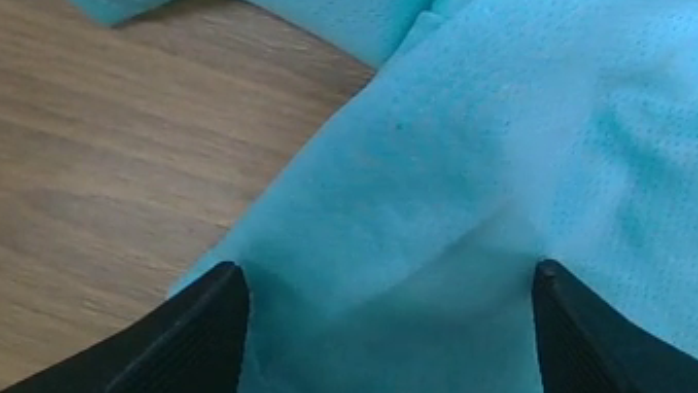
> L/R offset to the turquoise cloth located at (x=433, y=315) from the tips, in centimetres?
0.9 centimeters right
